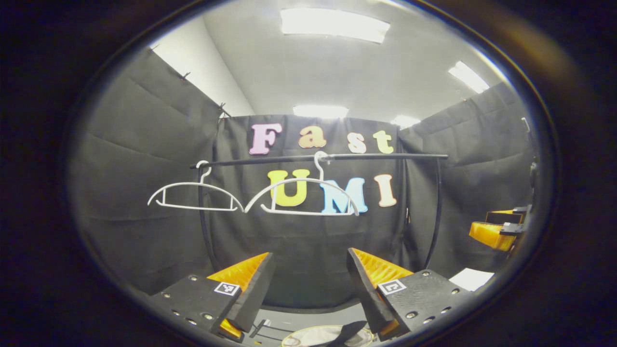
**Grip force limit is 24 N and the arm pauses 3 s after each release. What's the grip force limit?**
24 N

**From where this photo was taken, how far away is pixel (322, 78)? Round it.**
2.2 m

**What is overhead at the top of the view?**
A bright ceiling light

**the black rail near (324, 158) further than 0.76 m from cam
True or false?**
false

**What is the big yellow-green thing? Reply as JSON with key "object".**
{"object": "letter U"}

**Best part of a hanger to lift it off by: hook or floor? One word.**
Hook

